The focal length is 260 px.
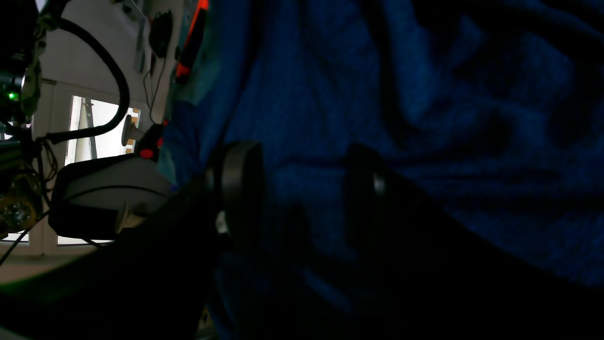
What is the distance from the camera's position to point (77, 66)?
4.103 feet

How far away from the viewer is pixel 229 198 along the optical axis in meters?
0.084

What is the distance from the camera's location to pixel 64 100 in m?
1.287
